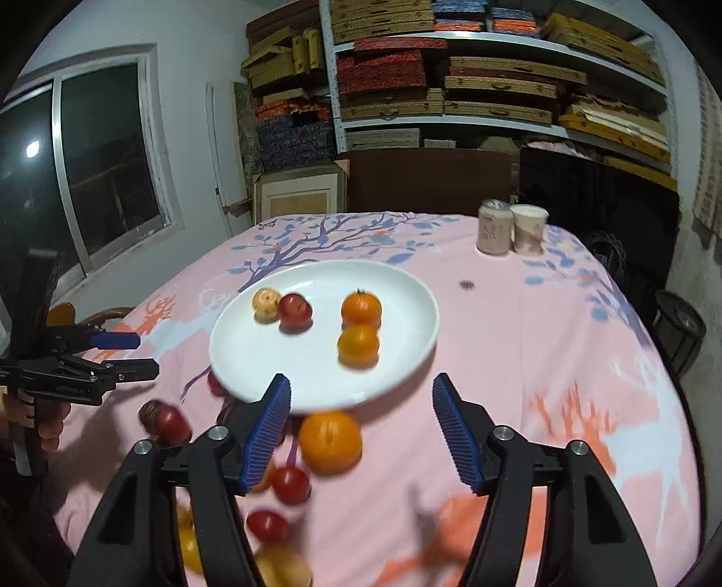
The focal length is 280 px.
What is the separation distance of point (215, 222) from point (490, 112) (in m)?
1.589

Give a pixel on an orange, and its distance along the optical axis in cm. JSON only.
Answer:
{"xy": [330, 440], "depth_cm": 17.4}

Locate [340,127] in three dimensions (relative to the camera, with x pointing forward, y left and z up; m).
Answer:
(1.265, 0.120, 0.972)

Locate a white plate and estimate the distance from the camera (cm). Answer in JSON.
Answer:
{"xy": [406, 289], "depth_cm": 34.3}

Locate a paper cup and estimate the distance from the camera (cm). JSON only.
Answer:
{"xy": [529, 228], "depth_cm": 41.5}

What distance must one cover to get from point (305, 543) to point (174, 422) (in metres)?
0.155

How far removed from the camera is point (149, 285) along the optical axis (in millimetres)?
1105

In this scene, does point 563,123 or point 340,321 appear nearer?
point 340,321

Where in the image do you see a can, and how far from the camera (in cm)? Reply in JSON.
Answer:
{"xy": [495, 225], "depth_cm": 42.9}

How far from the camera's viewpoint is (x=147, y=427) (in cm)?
20.1

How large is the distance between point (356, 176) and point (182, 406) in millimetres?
1372

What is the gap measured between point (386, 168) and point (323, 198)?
0.373 metres

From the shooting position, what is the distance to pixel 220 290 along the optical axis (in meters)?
0.441

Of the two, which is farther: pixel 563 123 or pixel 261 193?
pixel 261 193

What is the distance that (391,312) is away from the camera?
333 millimetres

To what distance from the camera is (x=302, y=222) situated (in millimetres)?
706

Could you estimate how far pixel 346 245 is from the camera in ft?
1.799

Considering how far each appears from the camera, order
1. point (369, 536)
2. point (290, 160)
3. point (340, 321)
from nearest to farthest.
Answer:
point (369, 536) → point (340, 321) → point (290, 160)

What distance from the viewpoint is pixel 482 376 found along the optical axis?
0.805ft

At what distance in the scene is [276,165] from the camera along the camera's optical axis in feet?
5.151

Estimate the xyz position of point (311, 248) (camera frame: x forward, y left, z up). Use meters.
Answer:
(0.540, 0.103, 0.119)
